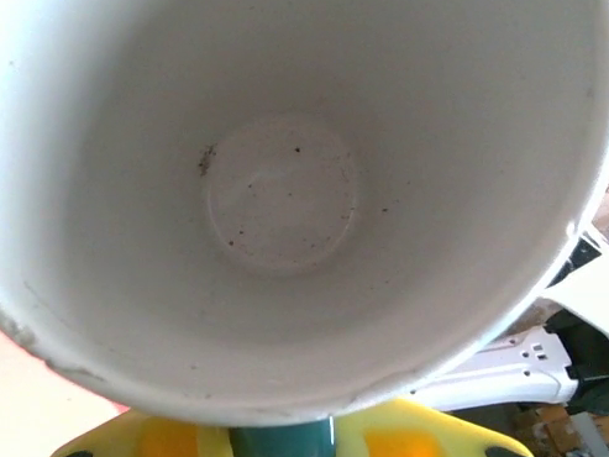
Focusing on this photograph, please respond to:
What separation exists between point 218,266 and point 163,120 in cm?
3.7

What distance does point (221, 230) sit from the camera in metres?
0.140

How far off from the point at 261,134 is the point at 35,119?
78mm

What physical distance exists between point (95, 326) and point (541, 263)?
0.053 metres

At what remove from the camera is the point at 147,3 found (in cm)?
8.2

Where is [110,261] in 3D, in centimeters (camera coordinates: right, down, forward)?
(-3.2, 0.5, 7.7)

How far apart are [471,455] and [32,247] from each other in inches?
2.48

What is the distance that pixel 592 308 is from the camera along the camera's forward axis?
1.272 feet

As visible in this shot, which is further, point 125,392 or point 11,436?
point 11,436

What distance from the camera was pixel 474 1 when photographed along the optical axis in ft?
0.226

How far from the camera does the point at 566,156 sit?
55 millimetres

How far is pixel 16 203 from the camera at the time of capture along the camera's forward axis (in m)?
0.063

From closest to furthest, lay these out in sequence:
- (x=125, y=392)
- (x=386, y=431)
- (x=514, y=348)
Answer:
1. (x=125, y=392)
2. (x=386, y=431)
3. (x=514, y=348)

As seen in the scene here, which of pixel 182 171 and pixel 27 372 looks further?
pixel 27 372

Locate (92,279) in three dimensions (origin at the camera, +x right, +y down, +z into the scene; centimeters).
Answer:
(-3.1, 0.7, 6.9)

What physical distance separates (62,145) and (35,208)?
0.049ft

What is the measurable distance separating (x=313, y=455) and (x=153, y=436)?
0.076ft

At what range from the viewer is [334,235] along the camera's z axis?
5.60 inches

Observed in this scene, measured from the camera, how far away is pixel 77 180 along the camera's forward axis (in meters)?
0.079

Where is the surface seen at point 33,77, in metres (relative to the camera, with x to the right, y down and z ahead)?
(-0.040, -0.023, 0.069)

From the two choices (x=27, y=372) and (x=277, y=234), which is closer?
(x=277, y=234)

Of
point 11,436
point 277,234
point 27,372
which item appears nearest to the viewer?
point 277,234

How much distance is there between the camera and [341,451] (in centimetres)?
6.5
